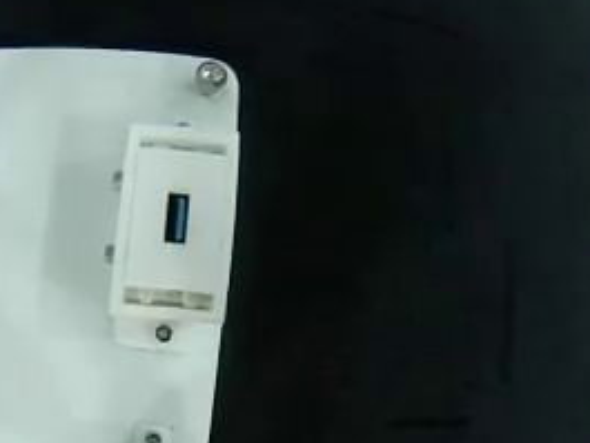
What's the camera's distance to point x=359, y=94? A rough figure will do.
17cm

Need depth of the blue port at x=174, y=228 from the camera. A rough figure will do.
11cm

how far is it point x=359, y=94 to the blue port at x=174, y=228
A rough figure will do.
9cm

